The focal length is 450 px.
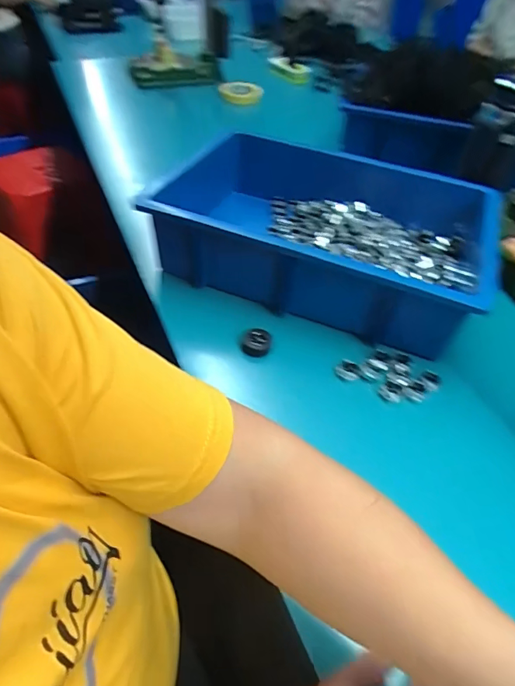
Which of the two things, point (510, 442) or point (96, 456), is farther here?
point (510, 442)

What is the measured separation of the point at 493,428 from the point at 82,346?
45.1 centimetres

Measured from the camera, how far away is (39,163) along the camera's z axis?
193.4cm

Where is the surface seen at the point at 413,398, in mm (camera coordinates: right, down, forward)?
(176, 62, 503)

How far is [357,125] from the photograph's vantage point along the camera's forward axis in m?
1.031

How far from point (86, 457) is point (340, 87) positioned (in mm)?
1587

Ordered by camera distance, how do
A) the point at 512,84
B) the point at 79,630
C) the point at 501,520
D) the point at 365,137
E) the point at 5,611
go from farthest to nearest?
the point at 365,137
the point at 512,84
the point at 501,520
the point at 79,630
the point at 5,611

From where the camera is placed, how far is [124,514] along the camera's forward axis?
0.863ft

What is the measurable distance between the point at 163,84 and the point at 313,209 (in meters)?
1.409

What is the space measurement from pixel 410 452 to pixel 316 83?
4.571 ft

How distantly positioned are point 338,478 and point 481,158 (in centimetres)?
69.6

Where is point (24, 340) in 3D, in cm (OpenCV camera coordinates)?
(-10.0, -0.1, 19.2)

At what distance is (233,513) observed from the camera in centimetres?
26.1

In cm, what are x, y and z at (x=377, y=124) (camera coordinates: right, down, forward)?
(27.7, -50.4, 102.9)

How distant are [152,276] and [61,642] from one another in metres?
0.537

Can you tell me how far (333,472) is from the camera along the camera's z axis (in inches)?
10.61

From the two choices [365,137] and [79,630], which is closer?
[79,630]

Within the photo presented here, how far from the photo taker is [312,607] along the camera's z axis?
264 millimetres

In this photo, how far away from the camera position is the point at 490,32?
78.17 inches

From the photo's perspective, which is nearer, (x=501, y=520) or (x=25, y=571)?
(x=25, y=571)

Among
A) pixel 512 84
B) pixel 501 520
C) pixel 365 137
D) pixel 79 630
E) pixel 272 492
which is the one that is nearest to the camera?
pixel 79 630

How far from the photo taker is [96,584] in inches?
8.62

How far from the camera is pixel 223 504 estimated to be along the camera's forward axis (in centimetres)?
26.0
